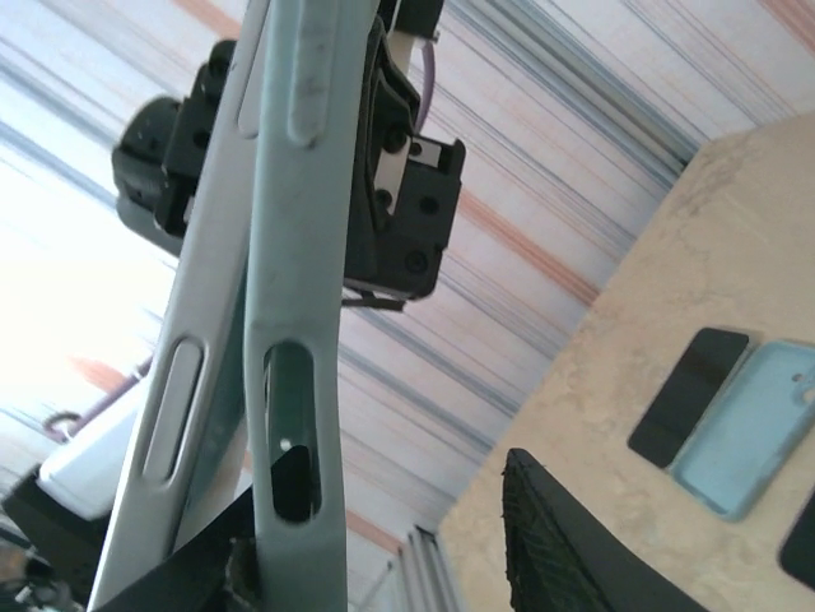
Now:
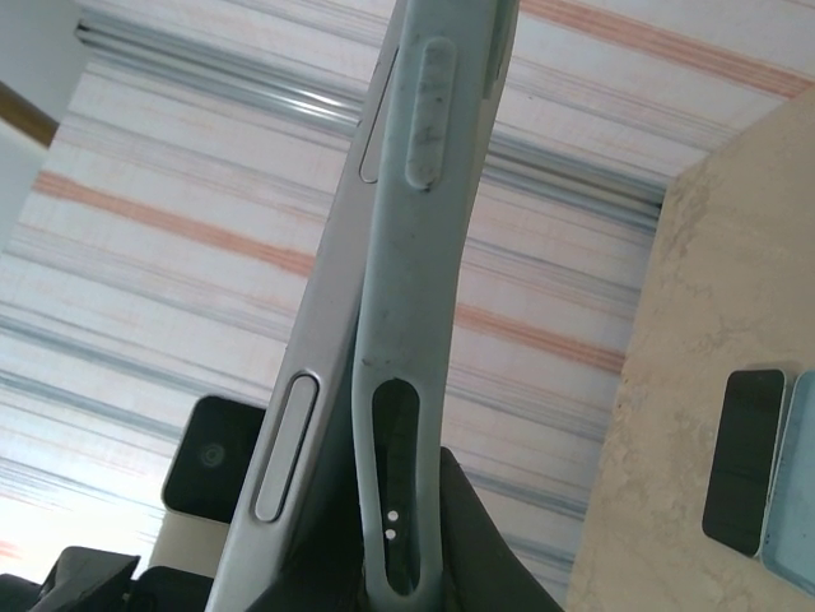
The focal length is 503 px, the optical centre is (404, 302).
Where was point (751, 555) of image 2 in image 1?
[663, 468]
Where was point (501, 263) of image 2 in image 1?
[521, 168]
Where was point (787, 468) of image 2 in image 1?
[720, 412]
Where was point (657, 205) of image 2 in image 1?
[683, 163]
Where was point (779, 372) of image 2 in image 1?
[746, 337]
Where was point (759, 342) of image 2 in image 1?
[736, 309]
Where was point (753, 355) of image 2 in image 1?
[726, 318]
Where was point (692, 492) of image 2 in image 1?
[626, 414]
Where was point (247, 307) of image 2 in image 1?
hidden
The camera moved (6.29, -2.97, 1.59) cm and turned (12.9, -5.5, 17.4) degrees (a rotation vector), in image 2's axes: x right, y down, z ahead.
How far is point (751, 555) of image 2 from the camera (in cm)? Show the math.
In image 1: (663, 468)
Lens distortion: small
With the camera's turn undone = (663, 468) rotated by (-12.9, 5.5, -17.4) degrees = (818, 508)
Parallax in x = 818 − 751 = 67 px
Pixels from centre = 818 − 404 = 414 px
Depth = (focal length × move right − pixels from centre × move ahead) / parallax = (503 × 6.29 − 414 × 1.59) / 67 = (3163.87 − 658.26) / 67 = 2505.61 / 67 = 37.4 cm
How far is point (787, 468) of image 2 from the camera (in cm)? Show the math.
In image 1: (720, 412)
Lens distortion: small
With the camera's turn undone = (720, 412) rotated by (-12.9, 5.5, -17.4) degrees = (853, 425)
Parallax in x = 853 − 787 = 66 px
Pixels from centre = 853 − 404 = 449 px
Depth = (focal length × move right − pixels from centre × move ahead) / parallax = (503 × 6.29 − 449 × 1.59) / 66 = (3163.87 − 713.91) / 66 = 2449.96 / 66 = 37.1 cm
